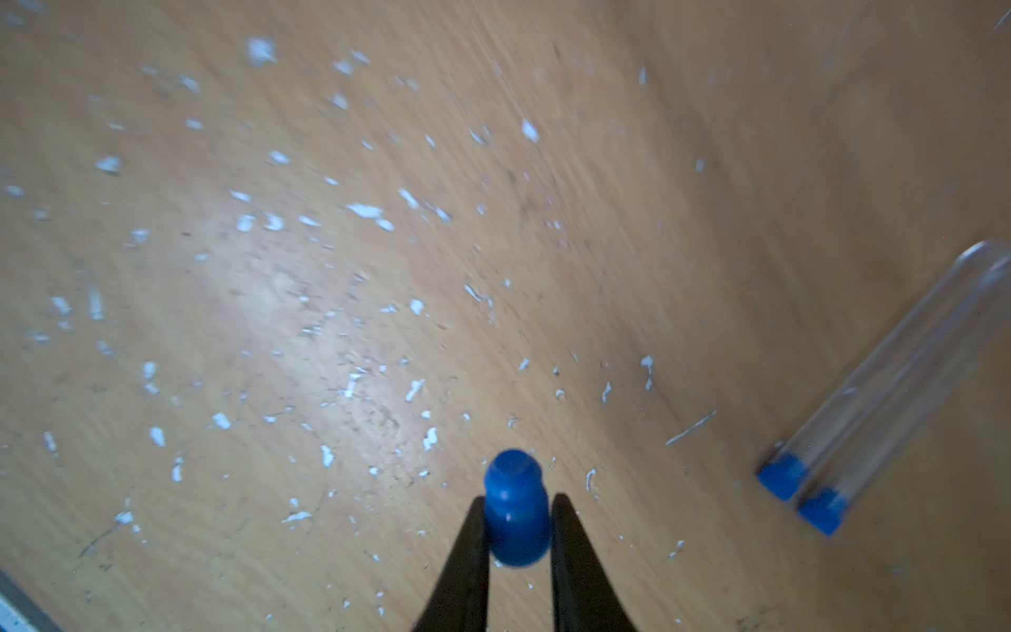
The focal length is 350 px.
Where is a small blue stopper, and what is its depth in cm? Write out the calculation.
Pixel: (823, 510)
Endpoints: (812, 524), (836, 493)
Span in pixels = √((836 - 812)² + (524 - 493)²) = 39 px
True span ≈ 2.1 cm
Depth = focal length · true span / span in pixels = 350 · 2.1 / 39 = 18.8 cm
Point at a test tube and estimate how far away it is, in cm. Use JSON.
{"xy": [816, 442], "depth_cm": 18.7}
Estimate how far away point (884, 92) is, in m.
0.171
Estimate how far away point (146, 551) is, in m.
0.169
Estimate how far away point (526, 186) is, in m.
0.163
